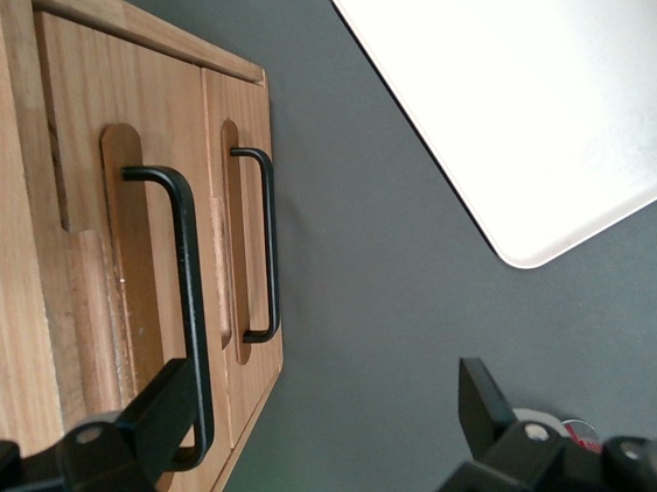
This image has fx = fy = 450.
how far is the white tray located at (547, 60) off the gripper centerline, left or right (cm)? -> Right: 20.5 cm.
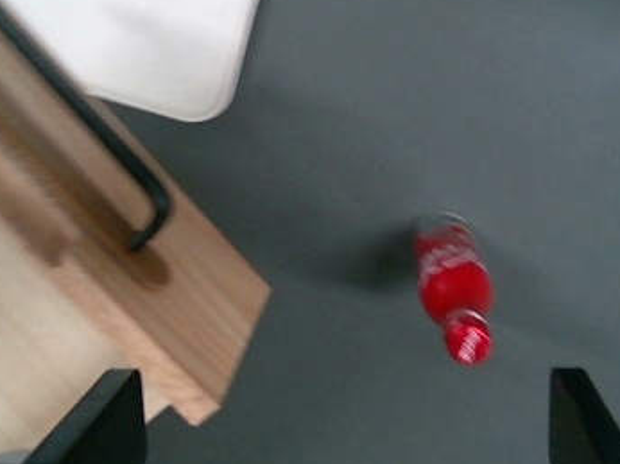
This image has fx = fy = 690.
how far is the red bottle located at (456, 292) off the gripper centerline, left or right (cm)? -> Right: 5.8 cm.
